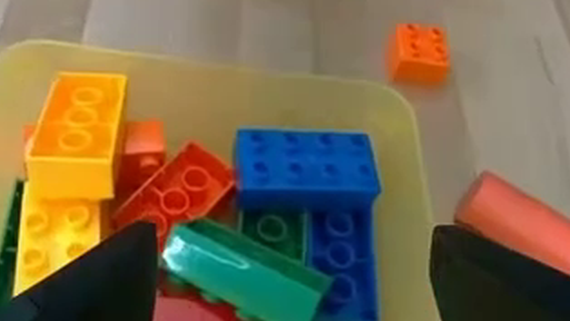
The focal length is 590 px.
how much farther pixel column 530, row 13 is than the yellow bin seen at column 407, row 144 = 0.169 meters.
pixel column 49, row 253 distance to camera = 0.215 meters.
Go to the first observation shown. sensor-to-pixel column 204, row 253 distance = 0.227 meters.
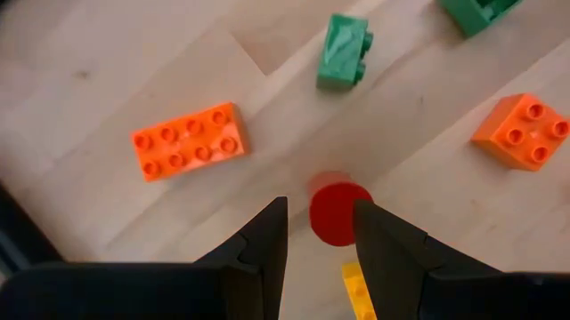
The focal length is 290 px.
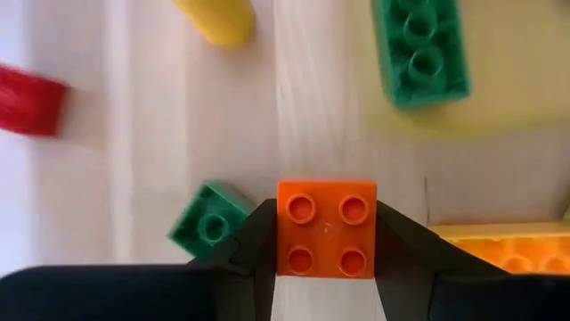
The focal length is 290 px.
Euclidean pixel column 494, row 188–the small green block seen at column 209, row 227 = 0.136 meters.
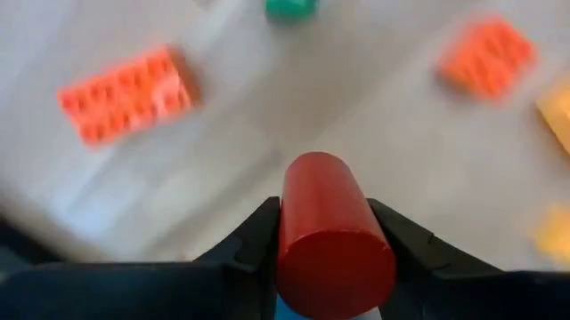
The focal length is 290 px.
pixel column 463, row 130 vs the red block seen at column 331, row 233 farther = Pixel column 463, row 130.
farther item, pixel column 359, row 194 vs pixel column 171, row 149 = Pixel column 171, row 149.
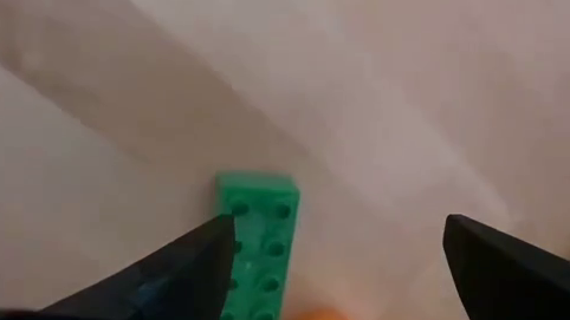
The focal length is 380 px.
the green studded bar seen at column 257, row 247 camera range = 0.151 meters.
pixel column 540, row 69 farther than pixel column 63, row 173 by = 0.024 meters.
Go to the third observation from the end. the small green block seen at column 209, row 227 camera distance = 0.129 meters.
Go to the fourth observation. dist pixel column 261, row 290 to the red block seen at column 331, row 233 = 0.020 meters.
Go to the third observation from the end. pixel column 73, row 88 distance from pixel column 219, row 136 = 0.088 meters.
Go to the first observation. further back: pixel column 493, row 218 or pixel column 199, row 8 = Pixel column 199, row 8.
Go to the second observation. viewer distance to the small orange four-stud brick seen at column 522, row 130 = 0.153 meters.
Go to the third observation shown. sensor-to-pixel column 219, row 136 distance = 0.151 meters.
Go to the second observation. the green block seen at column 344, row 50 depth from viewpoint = 0.149 meters.
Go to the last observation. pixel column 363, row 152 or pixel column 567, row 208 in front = Pixel column 363, row 152.
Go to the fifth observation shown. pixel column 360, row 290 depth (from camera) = 0.190 meters.
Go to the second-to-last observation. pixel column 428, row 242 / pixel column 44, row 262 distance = 0.246 meters.
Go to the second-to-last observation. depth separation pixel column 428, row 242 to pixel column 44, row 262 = 0.129 meters.
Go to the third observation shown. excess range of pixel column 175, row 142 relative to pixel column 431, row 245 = 0.084 meters.
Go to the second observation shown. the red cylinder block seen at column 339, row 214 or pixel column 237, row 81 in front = The red cylinder block seen at column 339, row 214.
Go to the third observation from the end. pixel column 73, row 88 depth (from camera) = 0.159 meters.
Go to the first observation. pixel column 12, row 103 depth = 0.244 meters.
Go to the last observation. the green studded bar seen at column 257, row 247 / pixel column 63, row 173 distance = 0.081 meters.
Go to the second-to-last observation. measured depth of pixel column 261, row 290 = 0.061 meters.
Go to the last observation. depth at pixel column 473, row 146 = 0.182 meters.
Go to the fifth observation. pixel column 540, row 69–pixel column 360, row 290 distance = 0.140 meters.
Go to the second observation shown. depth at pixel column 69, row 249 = 0.203 meters.
